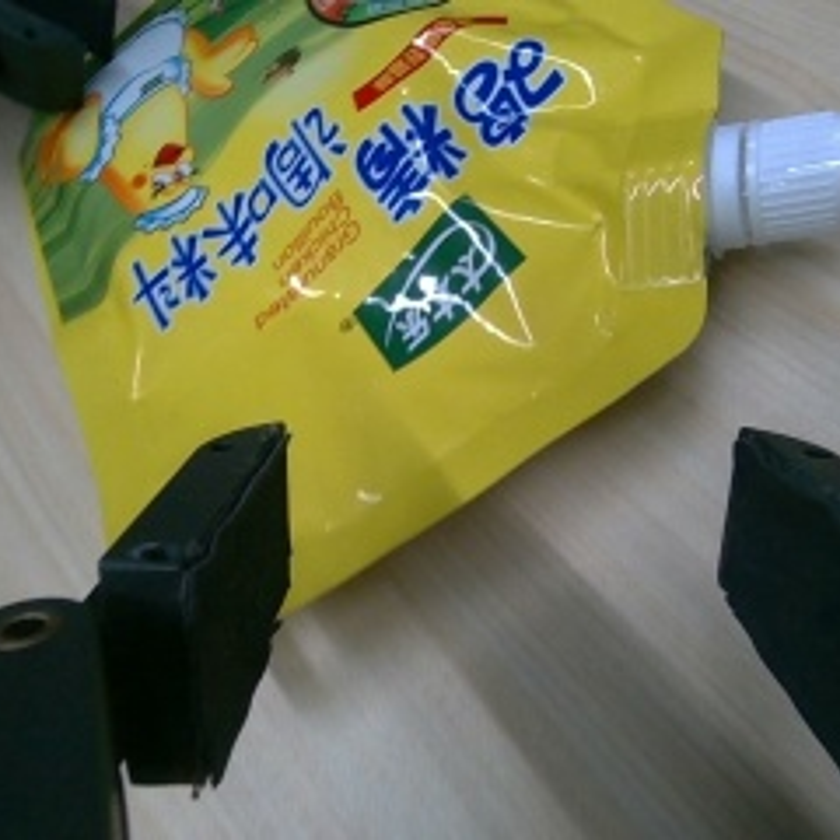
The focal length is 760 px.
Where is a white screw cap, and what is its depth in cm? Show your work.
Position in the image: (782, 159)
Edge pixels: (770, 122), (786, 240)
Size in the image = √((786 - 770)² + (240 - 122)²) = 119 px
True size ≈ 2.0 cm
Distance = focal length × true size / size in the image = 760 × 2.0 / 119 = 12.8 cm
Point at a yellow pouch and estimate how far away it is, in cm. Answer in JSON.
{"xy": [365, 194], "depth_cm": 15.8}
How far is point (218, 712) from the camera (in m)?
0.073
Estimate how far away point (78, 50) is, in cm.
20.0
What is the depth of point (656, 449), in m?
0.134
